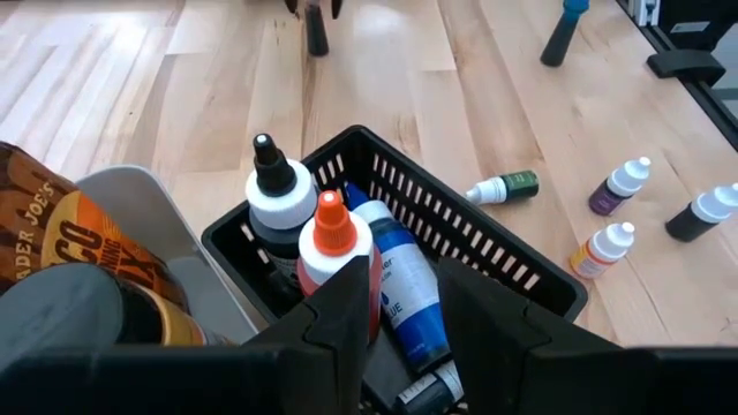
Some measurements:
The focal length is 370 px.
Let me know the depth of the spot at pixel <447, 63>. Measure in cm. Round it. 35 centimeters
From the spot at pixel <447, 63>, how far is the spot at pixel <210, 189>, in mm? 236 millimeters
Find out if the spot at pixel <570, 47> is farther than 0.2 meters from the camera yep
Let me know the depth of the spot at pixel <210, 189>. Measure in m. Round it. 0.27 meters
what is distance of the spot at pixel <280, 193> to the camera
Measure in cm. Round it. 15 centimeters
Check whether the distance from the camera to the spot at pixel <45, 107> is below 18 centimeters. nope
